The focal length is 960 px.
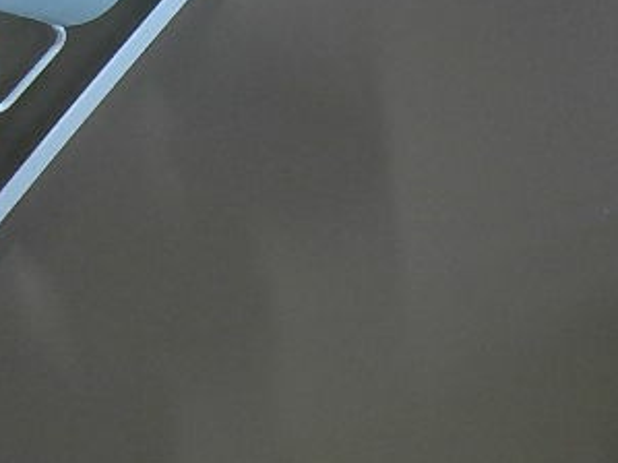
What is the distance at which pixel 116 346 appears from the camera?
39.0 centimetres

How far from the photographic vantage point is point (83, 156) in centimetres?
40.9

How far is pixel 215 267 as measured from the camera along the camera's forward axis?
393 mm

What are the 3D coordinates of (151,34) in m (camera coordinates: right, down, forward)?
(-0.065, -0.082, 0.417)

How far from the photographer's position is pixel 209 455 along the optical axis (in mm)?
376

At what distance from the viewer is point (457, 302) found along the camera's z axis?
1.241 feet

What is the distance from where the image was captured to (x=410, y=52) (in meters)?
0.403

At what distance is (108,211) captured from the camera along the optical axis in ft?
1.322

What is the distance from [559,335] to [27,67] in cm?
24.5

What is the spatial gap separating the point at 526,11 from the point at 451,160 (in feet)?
0.232

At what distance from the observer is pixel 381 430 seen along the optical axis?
0.370m

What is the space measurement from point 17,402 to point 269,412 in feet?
0.333

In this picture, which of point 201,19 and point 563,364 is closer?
point 563,364

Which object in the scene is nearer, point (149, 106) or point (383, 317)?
point (383, 317)

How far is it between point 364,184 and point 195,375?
0.336ft

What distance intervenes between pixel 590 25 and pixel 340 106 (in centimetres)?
10.8

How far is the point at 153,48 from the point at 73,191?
6.9 centimetres

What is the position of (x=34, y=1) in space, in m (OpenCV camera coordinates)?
(-0.084, -0.071, 0.311)

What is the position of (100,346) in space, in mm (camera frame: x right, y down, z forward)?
(-84, 46, 391)

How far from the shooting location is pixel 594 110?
1.277ft
